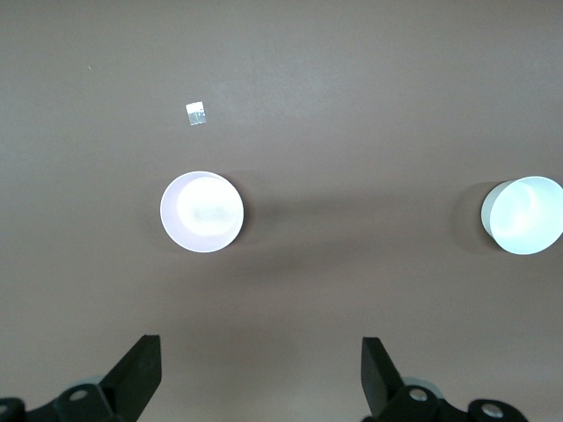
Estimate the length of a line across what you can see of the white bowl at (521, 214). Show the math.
Actual size: about 11.7 cm
Opposite edges: (521, 178), (521, 254)
Size in pixels = 254 - 178 = 76 px
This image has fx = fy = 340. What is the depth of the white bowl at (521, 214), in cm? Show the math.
Depth = focal length * actual size / size in pixels = 340 * 11.7 / 76 = 52.3 cm
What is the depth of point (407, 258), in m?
0.55
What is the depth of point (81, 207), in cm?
52.5
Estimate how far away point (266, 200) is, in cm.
52.8
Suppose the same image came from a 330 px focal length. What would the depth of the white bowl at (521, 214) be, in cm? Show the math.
Depth = focal length * actual size / size in pixels = 330 * 11.7 / 76 = 50.8 cm
